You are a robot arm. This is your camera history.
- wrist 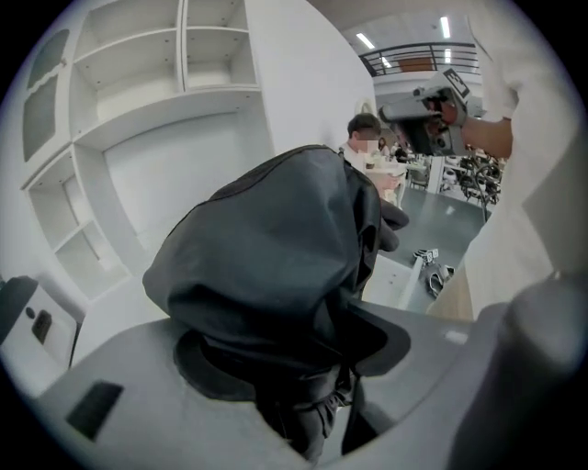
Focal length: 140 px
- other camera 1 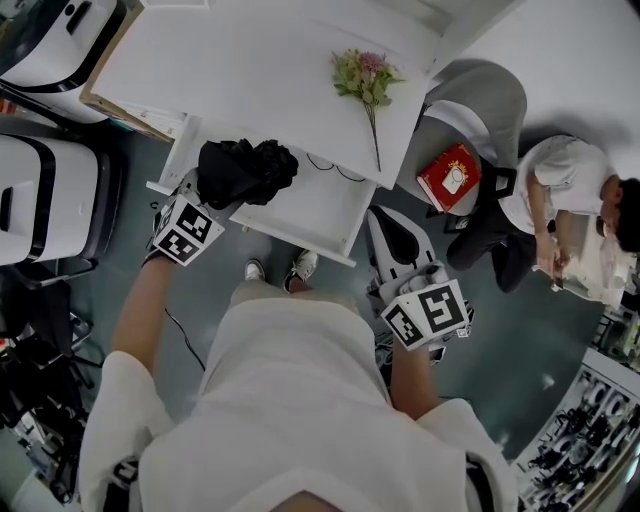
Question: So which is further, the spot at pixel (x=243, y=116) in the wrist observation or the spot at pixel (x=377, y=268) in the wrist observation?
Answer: spot at pixel (x=243, y=116) in the wrist observation

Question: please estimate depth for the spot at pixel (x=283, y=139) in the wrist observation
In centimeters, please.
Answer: 78.1

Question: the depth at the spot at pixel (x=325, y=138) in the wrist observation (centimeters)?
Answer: 100.6

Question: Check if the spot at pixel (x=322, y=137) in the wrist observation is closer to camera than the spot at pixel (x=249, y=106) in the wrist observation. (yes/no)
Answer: no

